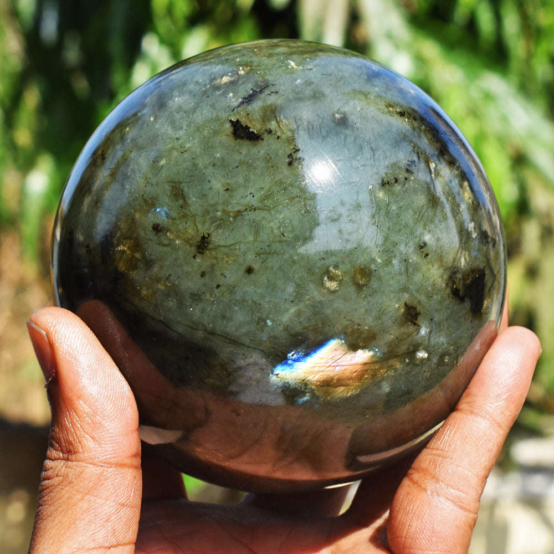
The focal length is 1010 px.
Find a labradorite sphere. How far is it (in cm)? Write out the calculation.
Location: (282, 263)
Edges: (155, 77), (408, 449)
Apparent size = √((408 − 155)² + (449 − 77)²) = 450 px
Real size ≈ 9.7 cm
Distance = focal length × real size ÷ apparent size = 1010 × 9.7 ÷ 450 = 21.8 cm
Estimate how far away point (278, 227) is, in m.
0.21
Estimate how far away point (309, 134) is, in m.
0.21
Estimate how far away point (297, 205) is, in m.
0.21
